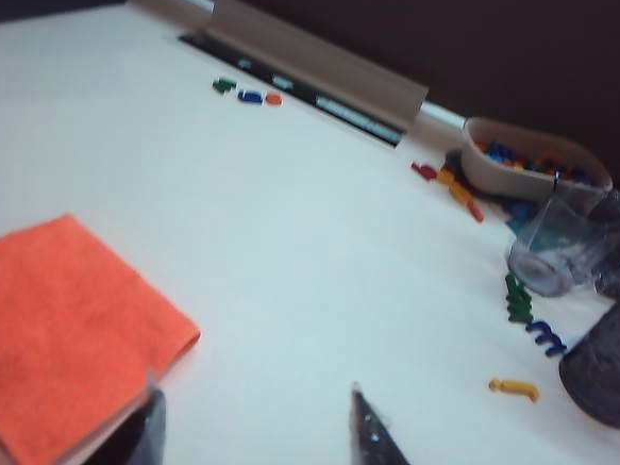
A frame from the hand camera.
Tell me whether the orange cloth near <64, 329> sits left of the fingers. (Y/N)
Y

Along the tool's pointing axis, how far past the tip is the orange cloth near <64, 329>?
170 mm

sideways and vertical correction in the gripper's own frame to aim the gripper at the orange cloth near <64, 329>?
left 153 mm / down 157 mm

